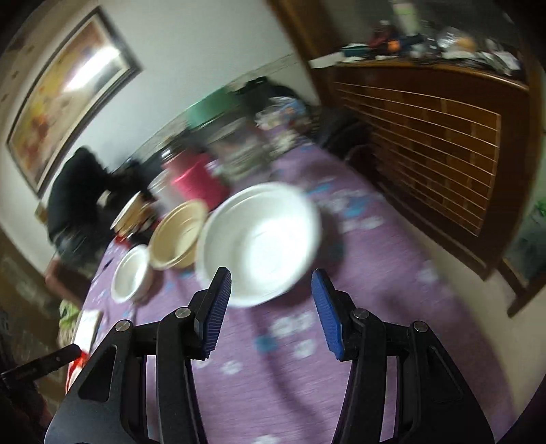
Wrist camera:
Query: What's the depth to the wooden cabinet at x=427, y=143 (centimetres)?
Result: Close to 57 centimeters.
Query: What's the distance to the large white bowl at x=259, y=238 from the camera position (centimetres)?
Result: Roughly 28 centimeters from the viewpoint.
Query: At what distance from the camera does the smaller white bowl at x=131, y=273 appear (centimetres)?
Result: Maybe 39 centimeters.
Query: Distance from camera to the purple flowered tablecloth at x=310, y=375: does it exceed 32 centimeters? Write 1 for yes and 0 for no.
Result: 0
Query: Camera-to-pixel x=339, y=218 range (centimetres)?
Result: It's roughly 26 centimeters from the lens.
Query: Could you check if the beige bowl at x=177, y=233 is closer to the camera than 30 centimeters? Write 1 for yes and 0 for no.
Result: 0
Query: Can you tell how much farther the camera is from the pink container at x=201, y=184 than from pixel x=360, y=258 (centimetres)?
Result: It's 19 centimeters farther away.
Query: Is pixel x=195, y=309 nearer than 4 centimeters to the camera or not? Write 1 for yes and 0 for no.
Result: 0
